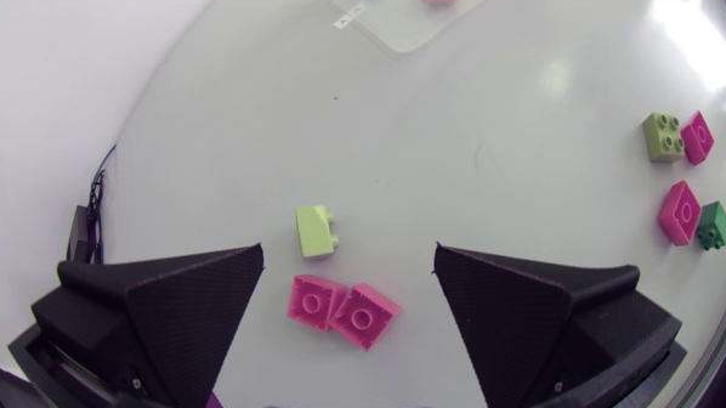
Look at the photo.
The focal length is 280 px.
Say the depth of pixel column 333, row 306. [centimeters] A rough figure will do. 17
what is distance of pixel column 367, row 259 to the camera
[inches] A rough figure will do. 7
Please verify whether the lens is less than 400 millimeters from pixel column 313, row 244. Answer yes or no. yes
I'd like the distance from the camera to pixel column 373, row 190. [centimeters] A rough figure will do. 19
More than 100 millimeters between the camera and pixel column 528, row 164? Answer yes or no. yes
